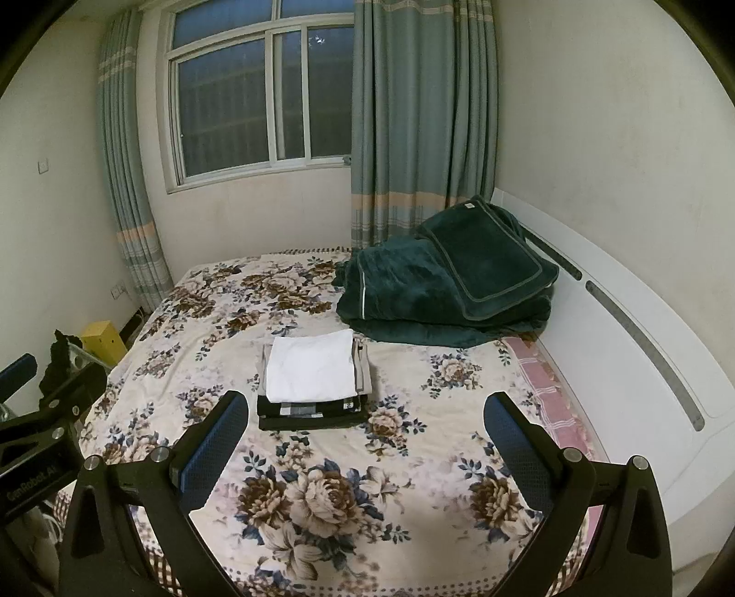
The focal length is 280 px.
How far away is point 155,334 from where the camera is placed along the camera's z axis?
1.212 m

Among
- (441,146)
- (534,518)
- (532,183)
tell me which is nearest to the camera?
(534,518)

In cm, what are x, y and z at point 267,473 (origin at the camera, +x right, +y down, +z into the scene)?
(-29.0, 47.7, 71.5)

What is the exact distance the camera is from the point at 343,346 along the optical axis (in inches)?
32.61

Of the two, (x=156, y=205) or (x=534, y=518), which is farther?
(x=156, y=205)

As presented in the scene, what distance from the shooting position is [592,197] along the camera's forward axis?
2.595 ft

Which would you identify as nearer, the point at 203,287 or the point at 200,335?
the point at 200,335

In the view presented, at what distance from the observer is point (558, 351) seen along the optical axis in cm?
105.3

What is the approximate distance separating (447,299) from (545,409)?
0.596m

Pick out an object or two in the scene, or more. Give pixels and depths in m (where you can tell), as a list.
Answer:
- yellow box (103,338)
- cream floral-print bedspread (414,366): 1.066 m
- dark night window (256,102)
- long white headboard (643,321)

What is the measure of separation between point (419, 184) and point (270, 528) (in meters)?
1.921

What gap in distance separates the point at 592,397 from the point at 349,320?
1090 millimetres

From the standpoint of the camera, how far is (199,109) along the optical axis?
1492 mm

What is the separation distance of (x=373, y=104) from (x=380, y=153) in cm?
33.7

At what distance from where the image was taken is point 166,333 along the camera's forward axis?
1.223m

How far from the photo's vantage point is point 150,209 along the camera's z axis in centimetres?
180.6

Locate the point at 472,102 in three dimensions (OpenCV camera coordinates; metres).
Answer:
(0.682, -1.343, 1.326)

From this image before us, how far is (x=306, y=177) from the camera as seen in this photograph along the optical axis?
175.9 cm
